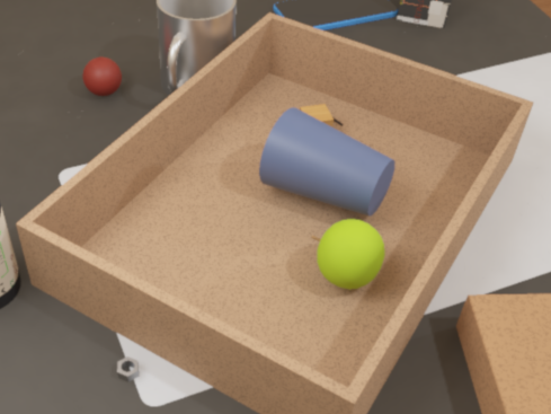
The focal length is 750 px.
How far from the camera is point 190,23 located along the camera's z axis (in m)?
0.777

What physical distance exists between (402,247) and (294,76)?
0.898 ft

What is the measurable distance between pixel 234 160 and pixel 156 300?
0.257m

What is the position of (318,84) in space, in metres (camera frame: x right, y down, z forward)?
(0.048, -0.140, 0.865)

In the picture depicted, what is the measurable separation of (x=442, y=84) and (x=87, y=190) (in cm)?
37.6

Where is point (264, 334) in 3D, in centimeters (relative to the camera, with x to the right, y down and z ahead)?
(-0.9, 10.5, 62.0)

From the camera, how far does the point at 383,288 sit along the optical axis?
66.4 cm

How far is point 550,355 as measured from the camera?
1.884 feet

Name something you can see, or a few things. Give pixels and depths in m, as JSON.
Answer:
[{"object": "mug", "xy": [193, 34], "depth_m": 0.786}, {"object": "phone", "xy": [338, 8], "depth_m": 1.000}]

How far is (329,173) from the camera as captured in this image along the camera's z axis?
682mm

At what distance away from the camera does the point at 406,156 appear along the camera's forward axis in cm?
79.6

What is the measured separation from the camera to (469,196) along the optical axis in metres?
0.648

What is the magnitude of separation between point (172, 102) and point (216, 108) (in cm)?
9.5

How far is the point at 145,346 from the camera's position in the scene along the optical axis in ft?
1.977

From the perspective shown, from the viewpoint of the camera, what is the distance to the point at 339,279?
630 mm
